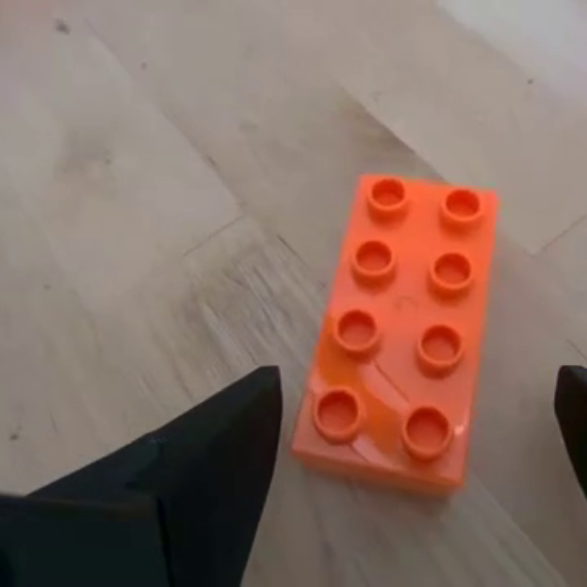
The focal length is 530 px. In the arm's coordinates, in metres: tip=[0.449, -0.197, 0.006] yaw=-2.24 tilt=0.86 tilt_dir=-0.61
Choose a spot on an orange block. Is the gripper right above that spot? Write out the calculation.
Orange block: at (382, 432)
Going straight down, the gripper lands at: (419, 385)
Gap right in the picture: about -0.007 m
Gap up in the picture: about -0.013 m
Picture right, in the arm's axes = (cos(yaw), sin(yaw)) = (cos(-2.24), sin(-2.24)) = (-0.620, -0.784)
Picture up, in the arm's axes = (-sin(yaw), cos(yaw)) = (0.784, -0.620)
Move = gap right * picture right + gap up * picture up = -0.007 * (-0.620, -0.784) + (-0.013) * (0.784, -0.620) = (-0.006, 0.014) m
New position = tip + move = (0.449, -0.197) + (-0.006, 0.014) = (0.443, -0.183) m
Distance to move = sqrt((-0.006)^2 + 0.014^2) = 0.015 m
Lined up (within 0.02 m)? 0.015 < 0.02, so yes
